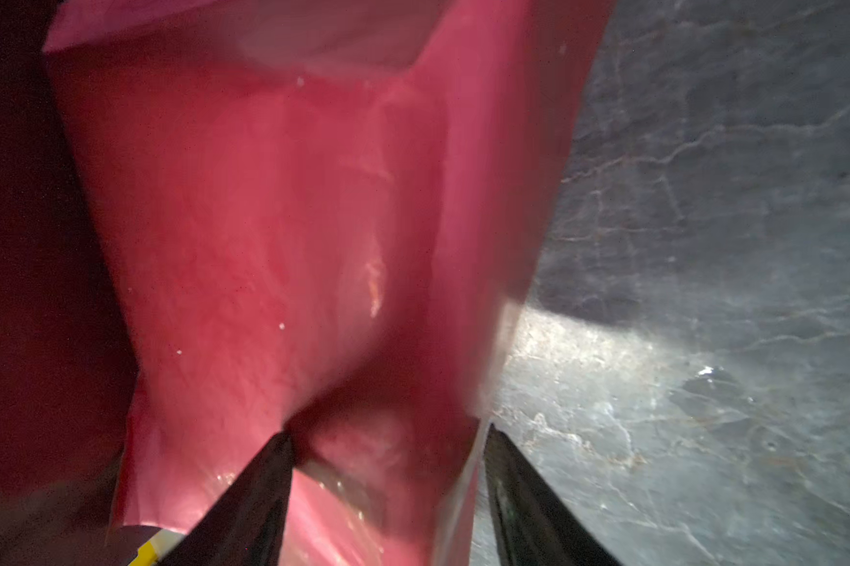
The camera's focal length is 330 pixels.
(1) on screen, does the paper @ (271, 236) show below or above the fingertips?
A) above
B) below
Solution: A
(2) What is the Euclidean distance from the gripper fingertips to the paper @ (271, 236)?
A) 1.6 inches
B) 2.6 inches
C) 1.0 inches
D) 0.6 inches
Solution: B
